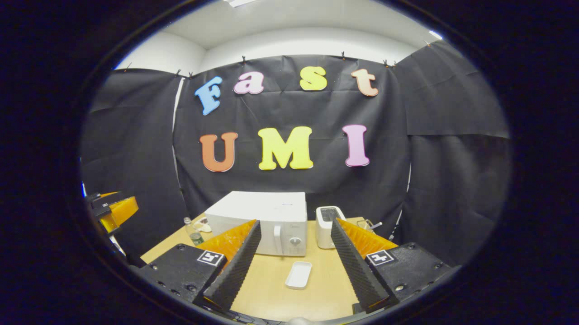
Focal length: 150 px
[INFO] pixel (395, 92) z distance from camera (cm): 76
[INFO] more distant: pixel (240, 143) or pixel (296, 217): pixel (240, 143)
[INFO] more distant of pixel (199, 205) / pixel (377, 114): pixel (199, 205)
